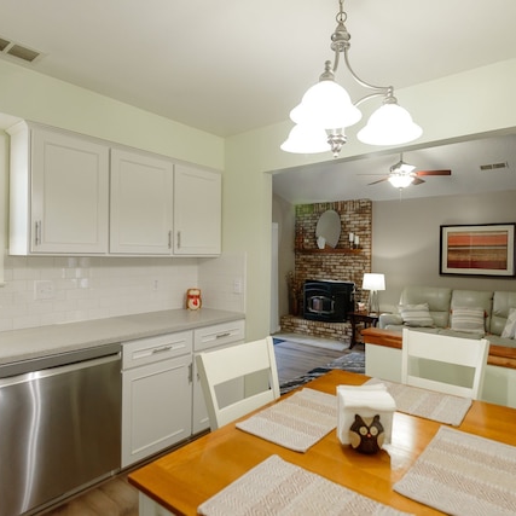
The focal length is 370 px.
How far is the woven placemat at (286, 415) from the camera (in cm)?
131.6
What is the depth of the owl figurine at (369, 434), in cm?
111.5
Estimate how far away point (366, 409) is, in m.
1.145
